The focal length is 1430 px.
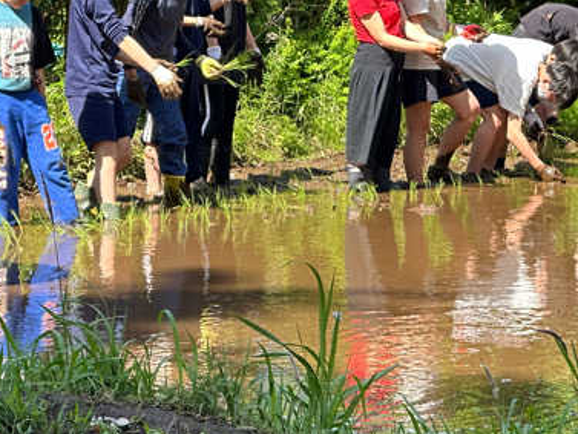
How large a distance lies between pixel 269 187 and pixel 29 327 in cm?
504

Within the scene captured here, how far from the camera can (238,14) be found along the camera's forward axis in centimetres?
1097

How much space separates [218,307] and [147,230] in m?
2.43

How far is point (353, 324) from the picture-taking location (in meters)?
6.59

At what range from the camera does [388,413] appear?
4971mm

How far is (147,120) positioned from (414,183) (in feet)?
7.73

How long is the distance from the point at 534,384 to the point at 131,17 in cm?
498

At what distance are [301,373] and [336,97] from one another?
8.71 m

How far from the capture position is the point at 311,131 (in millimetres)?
13727

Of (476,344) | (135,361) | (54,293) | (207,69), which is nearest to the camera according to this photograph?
(135,361)

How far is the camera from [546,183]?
38.3 feet

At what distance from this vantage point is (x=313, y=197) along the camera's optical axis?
10.9 meters

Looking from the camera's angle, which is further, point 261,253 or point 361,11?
point 361,11

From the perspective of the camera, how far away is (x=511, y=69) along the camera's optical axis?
444 inches

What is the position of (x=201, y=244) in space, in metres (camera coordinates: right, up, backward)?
(-0.54, -0.17, -8.89)

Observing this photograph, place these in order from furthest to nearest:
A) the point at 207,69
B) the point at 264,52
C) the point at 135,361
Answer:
the point at 264,52 > the point at 207,69 > the point at 135,361

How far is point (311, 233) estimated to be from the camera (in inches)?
363

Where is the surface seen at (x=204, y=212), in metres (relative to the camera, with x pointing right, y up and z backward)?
(-0.58, 0.03, -9.82)

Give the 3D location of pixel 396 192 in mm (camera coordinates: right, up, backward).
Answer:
(839, 192, -11144)

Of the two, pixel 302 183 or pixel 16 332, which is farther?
pixel 302 183

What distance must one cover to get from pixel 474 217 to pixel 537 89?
1.95m

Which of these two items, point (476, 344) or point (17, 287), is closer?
point (476, 344)

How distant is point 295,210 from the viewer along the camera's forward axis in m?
10.2
